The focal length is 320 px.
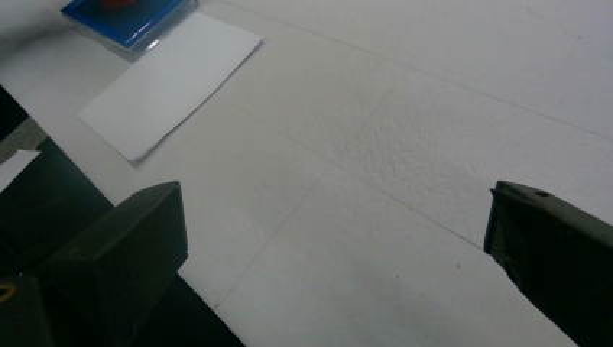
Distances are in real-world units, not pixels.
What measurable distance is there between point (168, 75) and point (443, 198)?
237 mm

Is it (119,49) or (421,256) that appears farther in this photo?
(119,49)

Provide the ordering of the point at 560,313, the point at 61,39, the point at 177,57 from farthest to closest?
the point at 61,39 > the point at 177,57 > the point at 560,313

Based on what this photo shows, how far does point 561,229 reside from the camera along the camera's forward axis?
66mm

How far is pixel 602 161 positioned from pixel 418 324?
131mm

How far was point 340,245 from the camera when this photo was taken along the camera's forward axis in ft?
0.559

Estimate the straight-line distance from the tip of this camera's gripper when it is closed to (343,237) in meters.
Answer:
0.067

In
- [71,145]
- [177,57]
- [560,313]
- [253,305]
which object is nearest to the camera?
[560,313]

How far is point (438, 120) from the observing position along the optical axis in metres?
0.195

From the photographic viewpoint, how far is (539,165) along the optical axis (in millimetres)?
170

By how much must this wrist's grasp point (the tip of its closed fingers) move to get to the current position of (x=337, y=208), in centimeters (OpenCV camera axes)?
(0.9, 1.4, 6.8)

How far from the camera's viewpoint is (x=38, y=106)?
288 mm

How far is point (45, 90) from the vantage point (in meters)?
0.297

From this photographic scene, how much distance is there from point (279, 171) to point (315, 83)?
0.075 metres

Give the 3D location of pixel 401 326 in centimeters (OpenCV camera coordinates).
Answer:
(4.5, 7.2, 14.7)

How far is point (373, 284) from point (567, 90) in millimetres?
167

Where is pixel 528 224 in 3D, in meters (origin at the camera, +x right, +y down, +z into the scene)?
(0.053, 0.012, 0.074)

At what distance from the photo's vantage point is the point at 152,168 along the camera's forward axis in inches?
8.76

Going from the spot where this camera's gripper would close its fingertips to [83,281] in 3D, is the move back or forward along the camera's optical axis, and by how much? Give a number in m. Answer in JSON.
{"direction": "back", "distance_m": 0.056}

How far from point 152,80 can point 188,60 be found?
0.116 ft

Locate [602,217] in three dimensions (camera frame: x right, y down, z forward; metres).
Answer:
(0.145, 0.022, 0.153)

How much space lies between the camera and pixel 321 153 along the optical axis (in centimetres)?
20.0

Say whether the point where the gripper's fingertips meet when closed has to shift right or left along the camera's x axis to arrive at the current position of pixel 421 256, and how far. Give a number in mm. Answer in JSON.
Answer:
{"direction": "right", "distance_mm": 50}

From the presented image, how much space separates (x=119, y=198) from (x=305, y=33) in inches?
7.46

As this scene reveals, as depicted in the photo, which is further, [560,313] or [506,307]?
[506,307]

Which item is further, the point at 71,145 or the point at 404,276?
the point at 71,145

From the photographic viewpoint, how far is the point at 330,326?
0.153 metres
